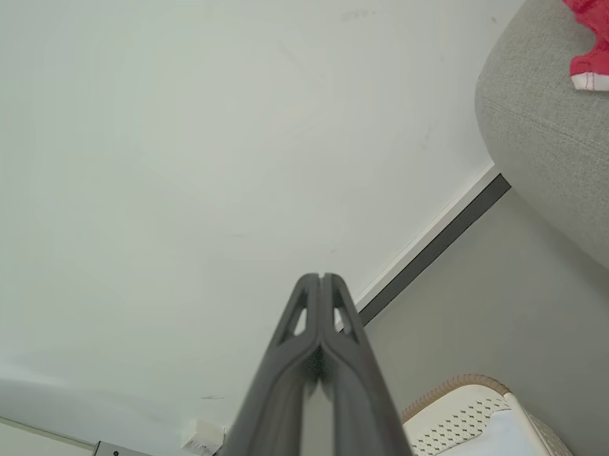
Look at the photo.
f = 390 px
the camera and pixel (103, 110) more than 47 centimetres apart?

yes

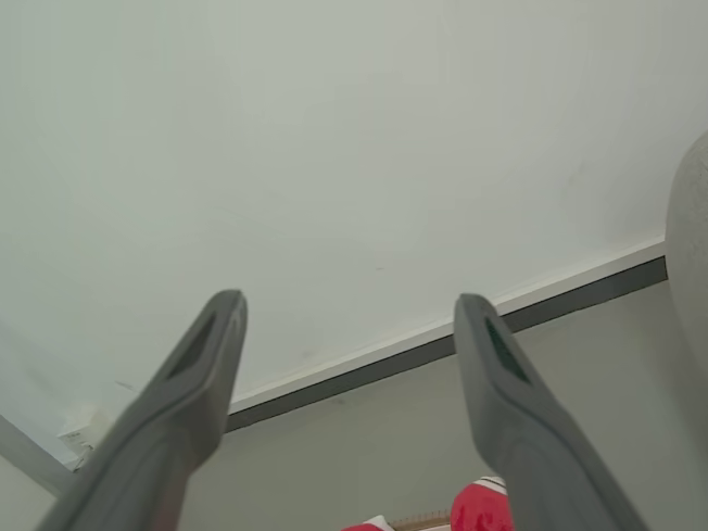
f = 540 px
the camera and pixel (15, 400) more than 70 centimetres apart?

yes

